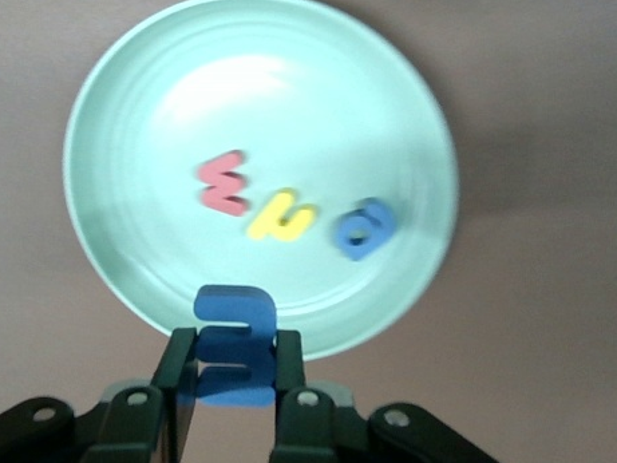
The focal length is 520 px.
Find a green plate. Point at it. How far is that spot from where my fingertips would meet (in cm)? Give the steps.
Where the fingertips would meet: at (235, 375), depth ≈ 16.4 cm
Green plate: at (280, 79), depth ≈ 26.0 cm
Forward = object depth − fingertip depth = 26.0 − 16.4 = 9.6 cm
Right of the fingertips ≈ 1.7 cm
Down from the fingertips ≈ -11.2 cm
Straight-line distance = √(forward² + right² + down²) = √(9.6² + 1.7² + (-11.2)²) = 14.8 cm
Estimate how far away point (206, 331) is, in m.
0.148
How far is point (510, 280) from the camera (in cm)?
28.5
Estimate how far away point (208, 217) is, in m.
0.293
